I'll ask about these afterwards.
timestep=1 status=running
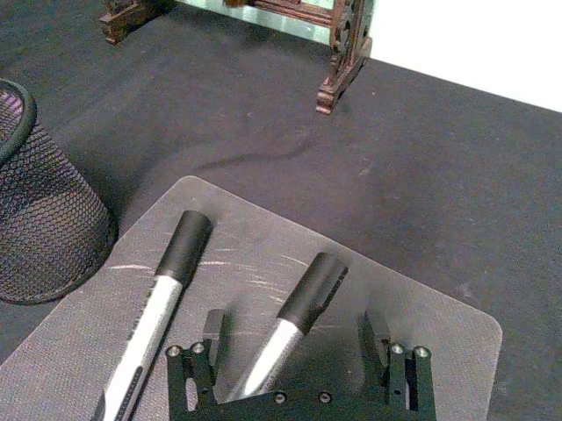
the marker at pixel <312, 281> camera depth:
18.5 cm
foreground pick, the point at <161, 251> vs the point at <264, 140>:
the point at <161, 251>
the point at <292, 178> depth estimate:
25.2 cm
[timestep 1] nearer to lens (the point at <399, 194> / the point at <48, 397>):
the point at <48, 397>
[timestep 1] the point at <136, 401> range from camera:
17.1 cm
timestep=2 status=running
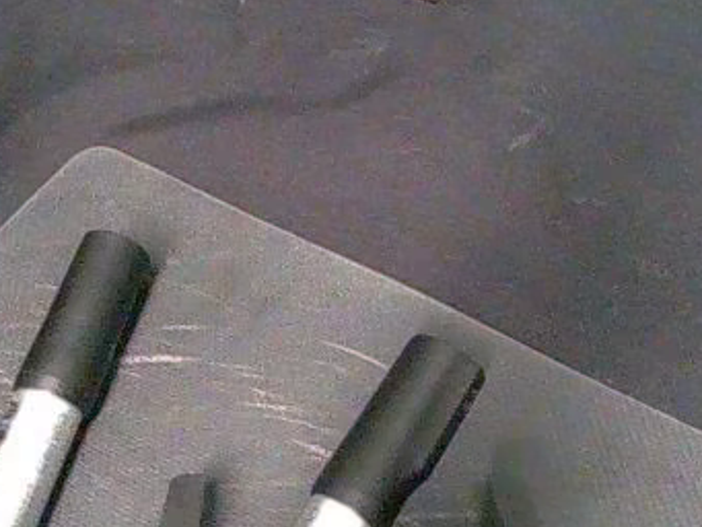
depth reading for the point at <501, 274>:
22.3 cm
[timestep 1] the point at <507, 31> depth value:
26.5 cm
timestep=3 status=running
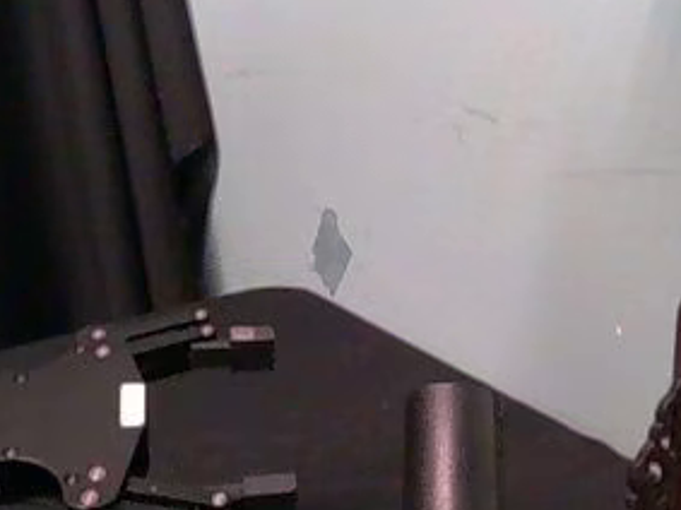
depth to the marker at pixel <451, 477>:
15.9 cm
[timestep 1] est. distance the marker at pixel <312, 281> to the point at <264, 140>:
13.3 cm
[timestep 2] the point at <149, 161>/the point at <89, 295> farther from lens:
the point at <149, 161>
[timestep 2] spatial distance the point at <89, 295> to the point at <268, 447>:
5.7 cm
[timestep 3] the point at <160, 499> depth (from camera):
31.5 cm
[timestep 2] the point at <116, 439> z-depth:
19.3 cm
